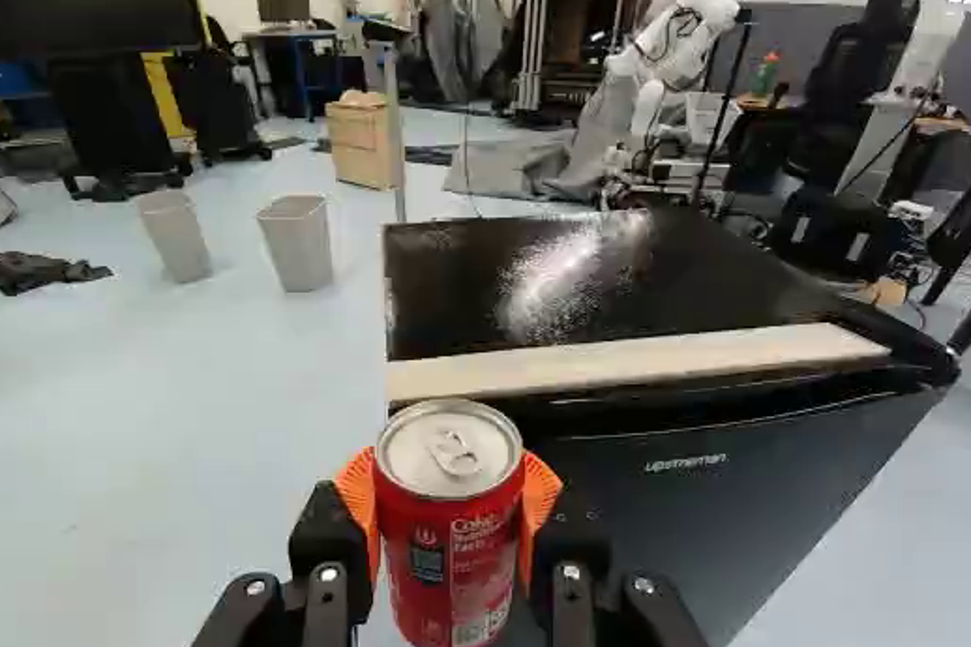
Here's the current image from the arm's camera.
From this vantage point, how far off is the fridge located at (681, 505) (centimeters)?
41.1
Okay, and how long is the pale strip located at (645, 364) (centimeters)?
43.0
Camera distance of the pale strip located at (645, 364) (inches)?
14.7
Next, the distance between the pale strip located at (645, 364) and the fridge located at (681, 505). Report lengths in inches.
5.6
